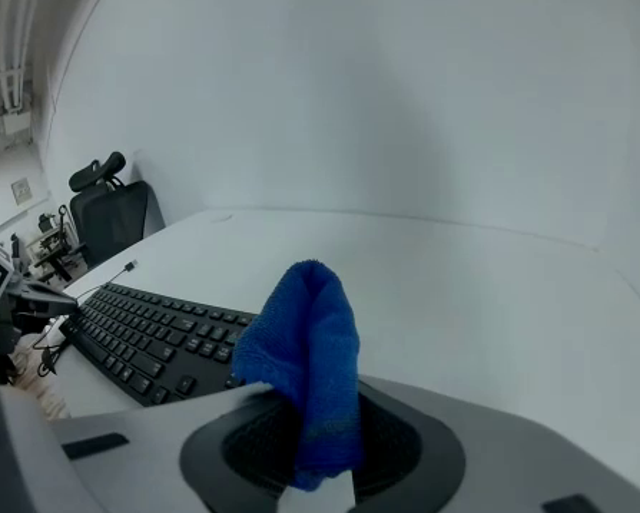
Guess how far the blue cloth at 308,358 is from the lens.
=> 3.7 in
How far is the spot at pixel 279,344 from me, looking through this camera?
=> 3.6 in
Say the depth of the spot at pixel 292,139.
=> 19.8 in
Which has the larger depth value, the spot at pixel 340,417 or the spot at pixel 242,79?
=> The spot at pixel 242,79
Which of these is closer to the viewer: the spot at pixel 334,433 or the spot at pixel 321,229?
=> The spot at pixel 334,433
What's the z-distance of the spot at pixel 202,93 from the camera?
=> 21.1 in
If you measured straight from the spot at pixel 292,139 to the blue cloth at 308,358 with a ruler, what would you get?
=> 21.0 in
